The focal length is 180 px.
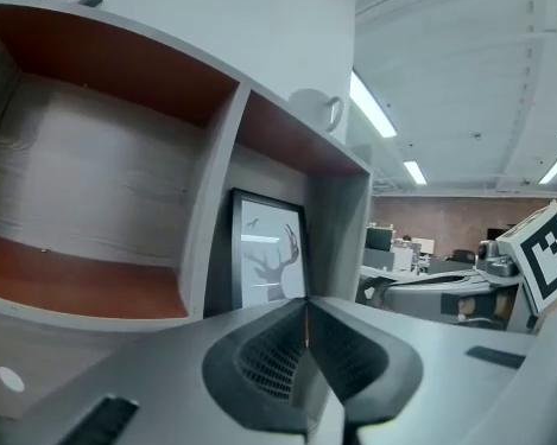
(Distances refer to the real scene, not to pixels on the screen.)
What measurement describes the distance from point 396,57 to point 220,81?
7.263 feet

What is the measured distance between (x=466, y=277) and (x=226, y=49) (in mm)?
492

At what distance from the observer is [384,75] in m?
1.425

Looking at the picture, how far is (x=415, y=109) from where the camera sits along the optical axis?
1.752m

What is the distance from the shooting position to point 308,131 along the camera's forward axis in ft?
0.663

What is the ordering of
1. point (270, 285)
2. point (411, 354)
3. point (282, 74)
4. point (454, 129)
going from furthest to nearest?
point (454, 129)
point (282, 74)
point (270, 285)
point (411, 354)

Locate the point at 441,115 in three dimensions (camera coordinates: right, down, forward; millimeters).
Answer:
(2246, -1498, 1630)

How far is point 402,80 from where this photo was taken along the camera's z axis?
4.545 ft

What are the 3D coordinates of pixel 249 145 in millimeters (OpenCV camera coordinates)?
(-49, -125, 280)

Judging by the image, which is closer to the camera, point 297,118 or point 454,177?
point 297,118

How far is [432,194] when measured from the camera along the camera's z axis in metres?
3.911

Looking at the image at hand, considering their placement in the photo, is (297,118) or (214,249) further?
(214,249)

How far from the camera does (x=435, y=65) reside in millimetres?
1010

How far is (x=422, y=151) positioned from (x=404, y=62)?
2.126m

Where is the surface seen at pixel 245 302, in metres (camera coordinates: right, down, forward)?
(-0.048, 0.111, 0.244)

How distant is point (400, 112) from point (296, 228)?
9.149ft

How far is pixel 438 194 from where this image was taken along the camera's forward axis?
3.786 m

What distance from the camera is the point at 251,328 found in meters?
0.077

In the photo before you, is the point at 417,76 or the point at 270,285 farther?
the point at 417,76

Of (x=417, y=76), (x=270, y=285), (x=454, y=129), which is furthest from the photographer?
(x=454, y=129)

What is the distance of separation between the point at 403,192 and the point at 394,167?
146.3cm

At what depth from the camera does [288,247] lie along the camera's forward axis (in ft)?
1.047

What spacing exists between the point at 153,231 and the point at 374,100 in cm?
203.4
